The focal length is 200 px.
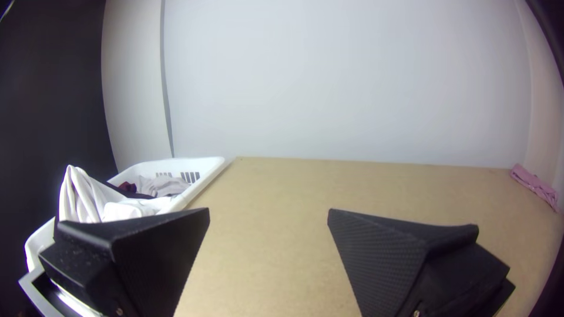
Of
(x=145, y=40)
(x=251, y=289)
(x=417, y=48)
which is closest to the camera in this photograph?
(x=251, y=289)

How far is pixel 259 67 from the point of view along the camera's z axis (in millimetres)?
625

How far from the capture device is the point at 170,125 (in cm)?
81.1

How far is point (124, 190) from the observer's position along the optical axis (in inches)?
20.77

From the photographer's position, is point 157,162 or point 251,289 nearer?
point 251,289

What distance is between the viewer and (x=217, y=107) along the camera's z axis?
719mm

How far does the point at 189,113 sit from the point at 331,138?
55.0cm

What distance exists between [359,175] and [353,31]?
0.446 m

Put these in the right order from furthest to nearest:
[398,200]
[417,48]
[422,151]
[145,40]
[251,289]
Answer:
[145,40], [422,151], [417,48], [398,200], [251,289]

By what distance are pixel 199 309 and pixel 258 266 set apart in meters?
0.092

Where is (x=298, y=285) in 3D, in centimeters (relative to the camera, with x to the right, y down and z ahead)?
(3.5, 14.0, 19.9)

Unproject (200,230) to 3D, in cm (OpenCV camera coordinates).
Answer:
(-3.5, 3.5, 9.5)

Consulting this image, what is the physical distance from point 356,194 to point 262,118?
42.9 centimetres

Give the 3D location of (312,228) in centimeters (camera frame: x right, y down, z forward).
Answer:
(6.8, 10.0, 29.3)

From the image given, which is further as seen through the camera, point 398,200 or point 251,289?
point 398,200

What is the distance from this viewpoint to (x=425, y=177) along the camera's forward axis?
0.402 metres

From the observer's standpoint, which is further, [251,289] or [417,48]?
[417,48]

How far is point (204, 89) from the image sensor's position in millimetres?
705

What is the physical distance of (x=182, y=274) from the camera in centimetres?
7.3

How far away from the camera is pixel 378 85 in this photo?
1.779 feet

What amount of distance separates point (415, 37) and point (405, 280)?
0.737 meters

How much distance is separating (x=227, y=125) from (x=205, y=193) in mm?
384

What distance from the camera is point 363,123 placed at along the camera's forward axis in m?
0.604
